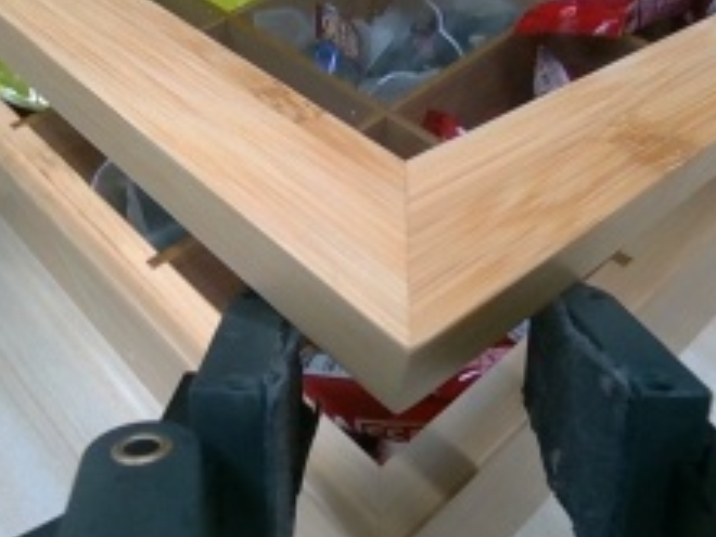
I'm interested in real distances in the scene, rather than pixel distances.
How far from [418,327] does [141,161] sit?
0.157ft

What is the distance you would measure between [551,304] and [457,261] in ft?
0.054

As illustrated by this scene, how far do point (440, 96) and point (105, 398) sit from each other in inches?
5.31

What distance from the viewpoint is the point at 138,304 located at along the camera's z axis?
0.485 ft

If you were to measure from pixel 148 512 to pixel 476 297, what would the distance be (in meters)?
0.040

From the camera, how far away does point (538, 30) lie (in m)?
0.185

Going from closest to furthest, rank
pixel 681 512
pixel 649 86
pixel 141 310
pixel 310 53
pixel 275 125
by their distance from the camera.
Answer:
pixel 681 512 → pixel 275 125 → pixel 649 86 → pixel 141 310 → pixel 310 53

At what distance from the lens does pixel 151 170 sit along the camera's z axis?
96 mm

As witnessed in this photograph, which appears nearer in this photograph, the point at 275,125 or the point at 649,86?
the point at 275,125

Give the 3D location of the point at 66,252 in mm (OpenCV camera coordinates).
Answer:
(-74, -4, 179)

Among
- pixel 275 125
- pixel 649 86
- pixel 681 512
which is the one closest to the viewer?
pixel 681 512

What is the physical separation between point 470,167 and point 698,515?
0.159 ft

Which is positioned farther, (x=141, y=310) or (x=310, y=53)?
(x=310, y=53)

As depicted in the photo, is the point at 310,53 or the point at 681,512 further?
the point at 310,53

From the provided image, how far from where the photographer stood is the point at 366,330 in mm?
74

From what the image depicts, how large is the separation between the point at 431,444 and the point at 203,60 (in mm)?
73

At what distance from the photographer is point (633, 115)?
107 millimetres

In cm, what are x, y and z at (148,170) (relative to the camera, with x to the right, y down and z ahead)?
(-2.9, -1.3, 9.6)

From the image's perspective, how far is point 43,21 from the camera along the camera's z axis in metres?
0.123

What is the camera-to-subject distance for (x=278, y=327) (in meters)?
0.083

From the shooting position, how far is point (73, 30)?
0.392ft

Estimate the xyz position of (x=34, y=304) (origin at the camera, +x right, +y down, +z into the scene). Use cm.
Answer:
(-11.2, 1.2, 24.4)

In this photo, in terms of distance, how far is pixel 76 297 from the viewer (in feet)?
0.743
